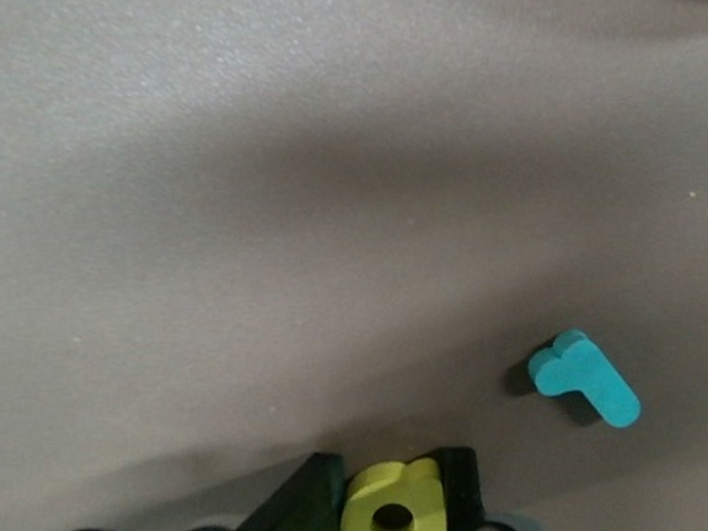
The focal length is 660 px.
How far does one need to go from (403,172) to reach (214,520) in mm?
93

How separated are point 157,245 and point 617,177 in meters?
0.10

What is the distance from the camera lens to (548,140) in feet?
0.46

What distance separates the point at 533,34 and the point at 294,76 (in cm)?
5.2

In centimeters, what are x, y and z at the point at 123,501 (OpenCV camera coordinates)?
(-5.3, 5.4, 15.9)

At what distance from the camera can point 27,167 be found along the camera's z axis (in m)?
0.14

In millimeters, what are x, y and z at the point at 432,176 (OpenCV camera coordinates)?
(17, -20, 142)

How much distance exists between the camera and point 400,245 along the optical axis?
14.6cm

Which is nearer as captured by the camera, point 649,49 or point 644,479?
point 649,49

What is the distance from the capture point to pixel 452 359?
0.500 feet

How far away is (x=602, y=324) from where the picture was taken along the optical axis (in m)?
0.15

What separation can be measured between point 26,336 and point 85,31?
0.217 feet

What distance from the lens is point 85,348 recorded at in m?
0.15

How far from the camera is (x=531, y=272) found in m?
0.15

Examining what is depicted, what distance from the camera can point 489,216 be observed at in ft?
0.47

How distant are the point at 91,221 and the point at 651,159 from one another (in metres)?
0.12

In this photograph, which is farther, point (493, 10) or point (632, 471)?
point (632, 471)

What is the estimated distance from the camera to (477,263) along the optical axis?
14.7cm

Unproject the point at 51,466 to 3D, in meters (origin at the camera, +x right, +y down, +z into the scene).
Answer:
(-0.068, 0.045, 0.157)

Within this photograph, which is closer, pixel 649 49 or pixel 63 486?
pixel 649 49
